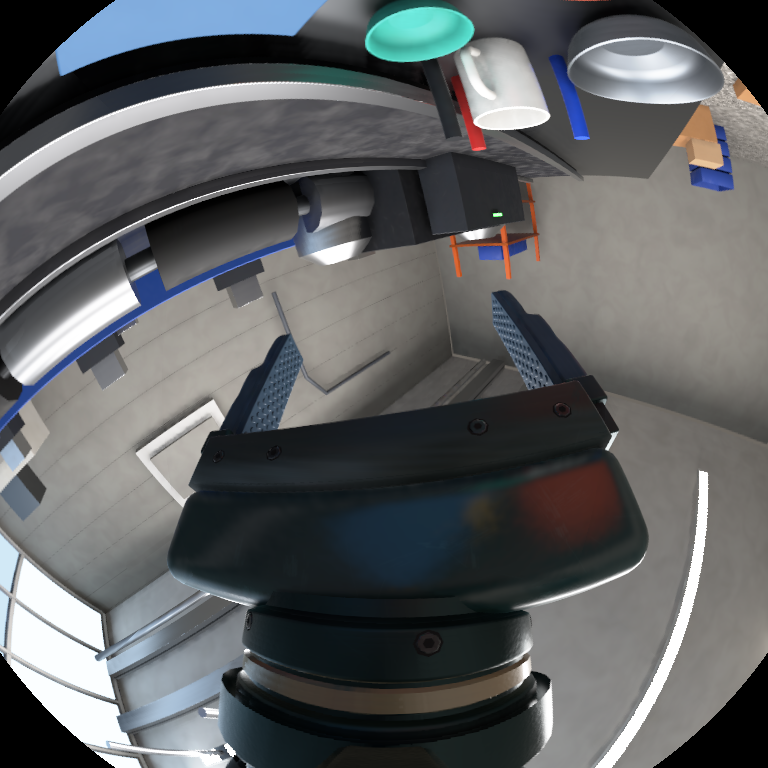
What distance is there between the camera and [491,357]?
546.9 cm

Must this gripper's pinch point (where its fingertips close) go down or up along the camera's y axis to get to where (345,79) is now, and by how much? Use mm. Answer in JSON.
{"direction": "up", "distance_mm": 246}

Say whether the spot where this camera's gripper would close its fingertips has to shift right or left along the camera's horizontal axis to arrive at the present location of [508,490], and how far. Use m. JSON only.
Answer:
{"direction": "right", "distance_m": 0.019}

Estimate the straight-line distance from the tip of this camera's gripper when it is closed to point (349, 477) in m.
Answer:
0.11

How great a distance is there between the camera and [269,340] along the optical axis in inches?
129.61

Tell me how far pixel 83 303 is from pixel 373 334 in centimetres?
418.7

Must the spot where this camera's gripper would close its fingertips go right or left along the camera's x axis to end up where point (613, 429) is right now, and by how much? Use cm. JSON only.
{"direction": "right", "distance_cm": 6.0}

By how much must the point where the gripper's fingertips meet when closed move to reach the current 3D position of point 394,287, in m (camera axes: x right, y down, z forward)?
(0.170, -1.563, 4.332)

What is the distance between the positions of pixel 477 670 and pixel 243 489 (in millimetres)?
63

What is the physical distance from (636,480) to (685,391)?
1928 mm

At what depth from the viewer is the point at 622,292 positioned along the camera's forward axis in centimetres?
292.1

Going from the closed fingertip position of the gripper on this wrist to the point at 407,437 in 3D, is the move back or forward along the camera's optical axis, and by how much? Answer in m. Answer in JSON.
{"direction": "back", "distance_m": 0.087}

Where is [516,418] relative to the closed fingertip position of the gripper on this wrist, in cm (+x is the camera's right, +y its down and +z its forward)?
(2.6, 3.9, -9.2)

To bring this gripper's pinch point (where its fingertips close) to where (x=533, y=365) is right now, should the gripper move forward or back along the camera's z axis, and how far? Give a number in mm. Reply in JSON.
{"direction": "back", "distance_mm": 55}

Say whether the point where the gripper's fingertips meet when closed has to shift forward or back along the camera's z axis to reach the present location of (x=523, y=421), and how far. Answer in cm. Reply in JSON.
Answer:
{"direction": "back", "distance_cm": 9.3}

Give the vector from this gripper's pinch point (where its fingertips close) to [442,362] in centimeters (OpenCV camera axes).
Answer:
(124.0, -42.6, 575.9)

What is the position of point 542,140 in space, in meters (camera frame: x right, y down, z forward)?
(0.444, -0.682, 0.490)

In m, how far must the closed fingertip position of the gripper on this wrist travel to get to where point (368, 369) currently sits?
4.40

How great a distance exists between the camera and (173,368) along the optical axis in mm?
2532

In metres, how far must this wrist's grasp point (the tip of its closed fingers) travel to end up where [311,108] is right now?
0.31
